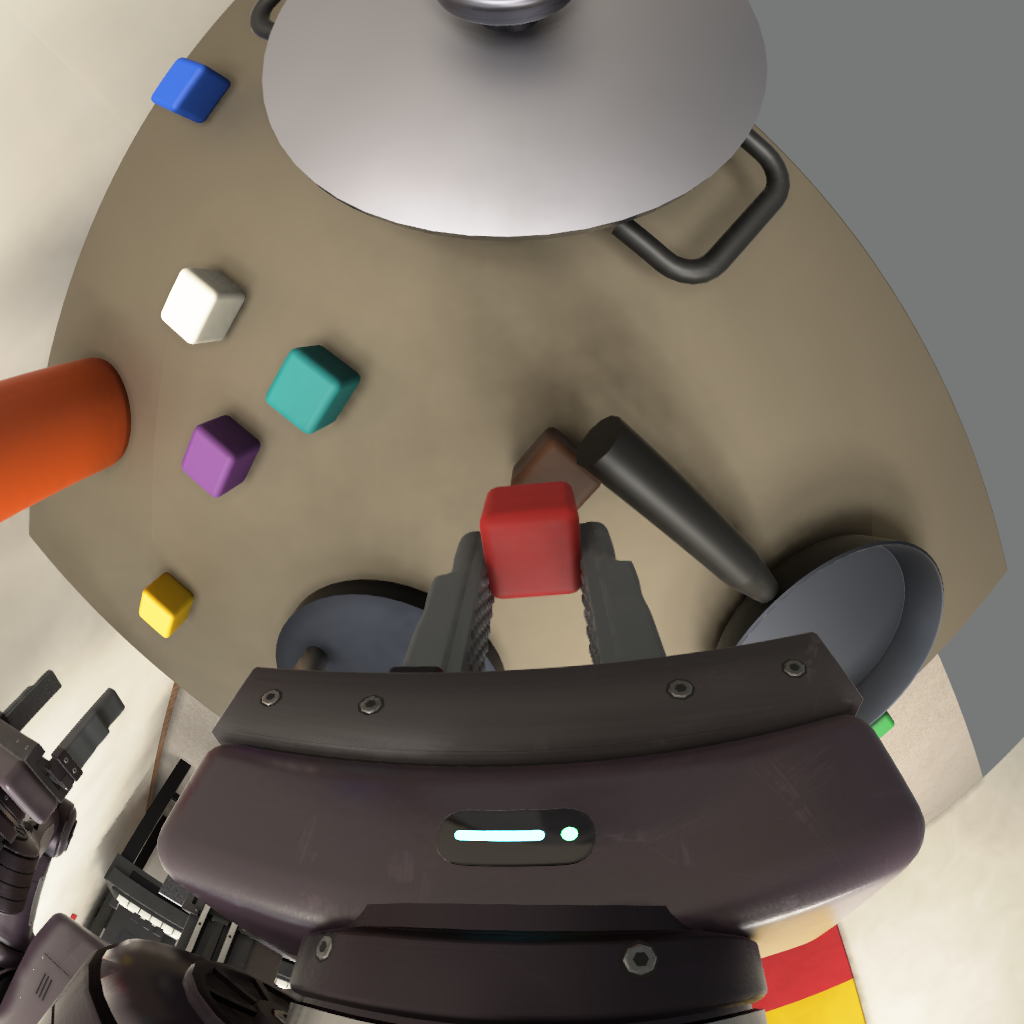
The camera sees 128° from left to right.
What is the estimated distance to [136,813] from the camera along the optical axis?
170.9cm

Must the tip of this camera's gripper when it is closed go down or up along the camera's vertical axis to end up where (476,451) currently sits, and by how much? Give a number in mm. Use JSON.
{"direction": "up", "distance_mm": 43}

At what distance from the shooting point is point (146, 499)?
23.6cm

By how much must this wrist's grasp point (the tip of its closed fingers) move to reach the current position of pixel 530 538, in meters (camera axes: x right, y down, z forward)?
(-0.003, -0.006, -0.029)

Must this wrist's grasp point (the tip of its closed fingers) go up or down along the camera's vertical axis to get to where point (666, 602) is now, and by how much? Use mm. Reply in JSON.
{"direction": "down", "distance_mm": 37}

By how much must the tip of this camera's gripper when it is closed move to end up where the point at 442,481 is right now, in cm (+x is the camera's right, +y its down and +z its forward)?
(-4.2, -2.9, 5.9)

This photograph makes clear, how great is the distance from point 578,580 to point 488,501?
0.04 metres

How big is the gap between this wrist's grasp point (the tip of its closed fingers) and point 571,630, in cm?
10.8

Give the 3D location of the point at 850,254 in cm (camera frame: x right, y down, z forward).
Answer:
(17.3, -13.2, 16.3)

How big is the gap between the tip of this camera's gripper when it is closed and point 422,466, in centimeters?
8.5

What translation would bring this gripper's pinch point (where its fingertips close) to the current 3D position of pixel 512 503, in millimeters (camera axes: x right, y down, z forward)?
(-8, -17, -22)

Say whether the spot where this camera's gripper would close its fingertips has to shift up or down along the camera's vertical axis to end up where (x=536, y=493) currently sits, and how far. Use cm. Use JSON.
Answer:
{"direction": "up", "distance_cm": 2.0}

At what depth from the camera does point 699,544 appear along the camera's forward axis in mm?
168

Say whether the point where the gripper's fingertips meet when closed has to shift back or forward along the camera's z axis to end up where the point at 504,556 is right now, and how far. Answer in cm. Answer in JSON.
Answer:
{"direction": "back", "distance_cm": 2.6}

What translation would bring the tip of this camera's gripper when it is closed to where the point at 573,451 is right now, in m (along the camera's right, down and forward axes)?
(0.017, -0.039, 0.024)

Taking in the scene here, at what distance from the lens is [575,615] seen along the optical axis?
24.9 cm

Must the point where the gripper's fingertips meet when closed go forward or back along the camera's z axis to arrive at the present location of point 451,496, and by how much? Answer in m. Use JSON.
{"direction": "forward", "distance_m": 0.062}

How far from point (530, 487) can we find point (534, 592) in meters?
0.04

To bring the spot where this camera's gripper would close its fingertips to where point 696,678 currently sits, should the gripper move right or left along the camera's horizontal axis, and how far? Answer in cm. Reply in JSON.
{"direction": "right", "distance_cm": 2.2}

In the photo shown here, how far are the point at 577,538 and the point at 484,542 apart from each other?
0.091 feet
